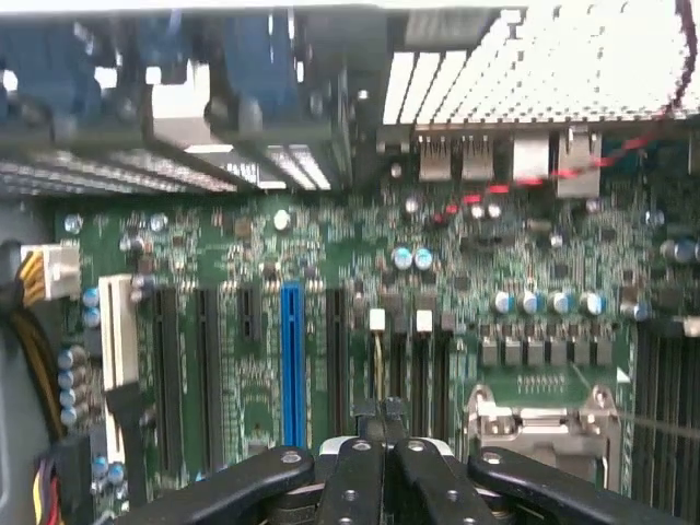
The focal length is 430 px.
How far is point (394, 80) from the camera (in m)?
0.114
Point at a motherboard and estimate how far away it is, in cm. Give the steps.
Position in the image: (485, 305)
Endpoints: (89, 370), (646, 320)
Size in the image = √((646 − 89)² + (370 − 320)²) = 559 px
Physical size ≈ 26.6 cm
Depth = focal length × physical size / size in the image = 430 × 26.6 / 559 = 20.5 cm
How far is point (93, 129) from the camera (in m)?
0.092
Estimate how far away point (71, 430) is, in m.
0.211
